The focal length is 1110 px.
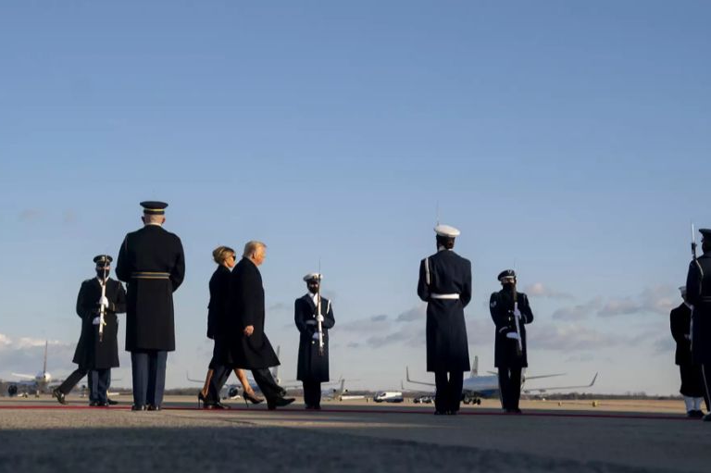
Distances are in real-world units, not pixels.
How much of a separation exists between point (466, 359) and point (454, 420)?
2.65 meters

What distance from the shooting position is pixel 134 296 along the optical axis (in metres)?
12.0

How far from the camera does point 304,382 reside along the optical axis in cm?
1566

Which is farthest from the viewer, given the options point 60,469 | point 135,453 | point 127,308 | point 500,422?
point 127,308

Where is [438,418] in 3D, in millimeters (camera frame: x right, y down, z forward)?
(786, 1730, 10478)

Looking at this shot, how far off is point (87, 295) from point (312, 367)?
3.71 meters

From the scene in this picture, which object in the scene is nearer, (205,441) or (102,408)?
(205,441)

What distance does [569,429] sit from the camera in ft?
25.8

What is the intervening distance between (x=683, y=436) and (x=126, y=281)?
23.0 feet

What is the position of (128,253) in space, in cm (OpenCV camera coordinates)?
(-247, 18, 1205)

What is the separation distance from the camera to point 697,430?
8359 mm

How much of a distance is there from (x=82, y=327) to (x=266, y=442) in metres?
12.1

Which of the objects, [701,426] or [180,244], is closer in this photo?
[701,426]

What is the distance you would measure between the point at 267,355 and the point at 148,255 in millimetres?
2092

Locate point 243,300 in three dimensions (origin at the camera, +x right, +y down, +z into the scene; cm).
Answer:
(-132, 75, 1300)

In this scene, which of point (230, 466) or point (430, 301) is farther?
point (430, 301)

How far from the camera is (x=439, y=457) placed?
4.59 meters

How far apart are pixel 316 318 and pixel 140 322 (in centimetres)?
396

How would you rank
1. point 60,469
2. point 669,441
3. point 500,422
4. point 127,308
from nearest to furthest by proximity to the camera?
point 60,469, point 669,441, point 500,422, point 127,308

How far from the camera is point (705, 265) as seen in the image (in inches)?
432

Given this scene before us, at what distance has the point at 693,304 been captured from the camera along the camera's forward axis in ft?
36.3

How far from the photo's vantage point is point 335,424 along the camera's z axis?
7.93 m

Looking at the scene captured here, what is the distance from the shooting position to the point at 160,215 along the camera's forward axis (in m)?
12.3
